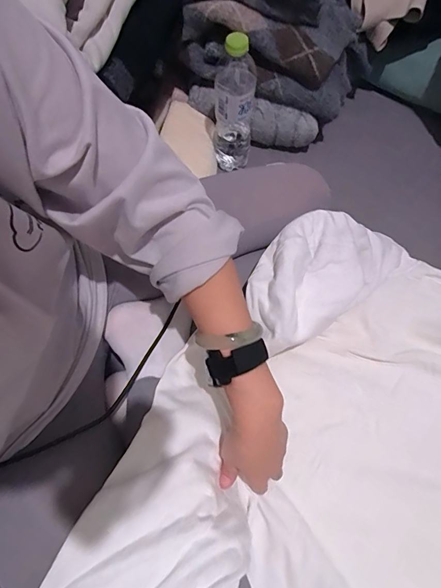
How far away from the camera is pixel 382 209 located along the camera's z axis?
0.740 metres

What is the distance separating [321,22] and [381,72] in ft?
0.895

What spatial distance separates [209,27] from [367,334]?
53.9cm

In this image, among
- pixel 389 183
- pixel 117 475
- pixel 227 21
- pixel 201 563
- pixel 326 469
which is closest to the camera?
pixel 201 563

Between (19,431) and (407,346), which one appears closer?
(19,431)

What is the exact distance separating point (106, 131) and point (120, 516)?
13.02 inches

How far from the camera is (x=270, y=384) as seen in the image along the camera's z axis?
0.361m

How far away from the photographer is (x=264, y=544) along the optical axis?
43.6 cm

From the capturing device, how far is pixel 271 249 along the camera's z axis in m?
0.460

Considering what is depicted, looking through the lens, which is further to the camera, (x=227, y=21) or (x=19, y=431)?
(x=227, y=21)

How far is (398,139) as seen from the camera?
0.759 metres

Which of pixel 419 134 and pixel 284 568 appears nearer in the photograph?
pixel 284 568

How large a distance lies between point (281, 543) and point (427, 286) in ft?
1.397

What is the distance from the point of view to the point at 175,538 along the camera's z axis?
335 millimetres

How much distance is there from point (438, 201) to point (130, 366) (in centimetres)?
65.4

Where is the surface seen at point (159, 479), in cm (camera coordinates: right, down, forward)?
(-6.1, 18.5, 36.2)

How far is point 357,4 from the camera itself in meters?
0.601

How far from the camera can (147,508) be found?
344 mm

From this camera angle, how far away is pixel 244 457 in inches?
14.11

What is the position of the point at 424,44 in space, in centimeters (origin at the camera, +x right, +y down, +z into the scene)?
(40.2, -49.2, 71.7)

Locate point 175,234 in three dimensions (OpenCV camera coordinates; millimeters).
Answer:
(-41, -54, 329)

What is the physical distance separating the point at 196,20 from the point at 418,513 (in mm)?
783

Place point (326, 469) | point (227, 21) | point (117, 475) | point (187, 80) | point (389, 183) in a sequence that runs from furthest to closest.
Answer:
point (389, 183) → point (187, 80) → point (227, 21) → point (326, 469) → point (117, 475)
